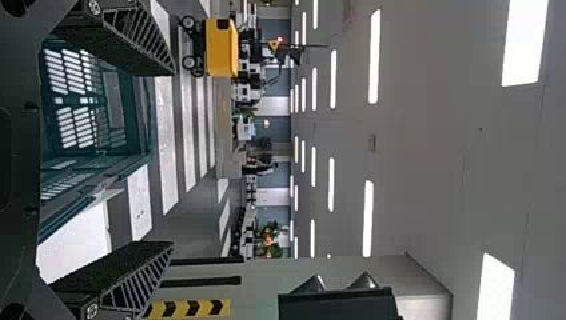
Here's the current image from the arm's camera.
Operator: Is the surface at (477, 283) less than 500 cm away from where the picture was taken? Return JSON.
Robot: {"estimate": true}
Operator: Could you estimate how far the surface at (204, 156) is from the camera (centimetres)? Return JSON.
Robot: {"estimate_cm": 529.7}
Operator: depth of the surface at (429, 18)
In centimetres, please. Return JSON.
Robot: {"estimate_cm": 280.0}
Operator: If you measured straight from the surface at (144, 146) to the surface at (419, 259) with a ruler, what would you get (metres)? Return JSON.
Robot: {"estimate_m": 3.179}
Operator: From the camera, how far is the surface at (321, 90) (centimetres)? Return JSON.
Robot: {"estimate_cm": 776.7}
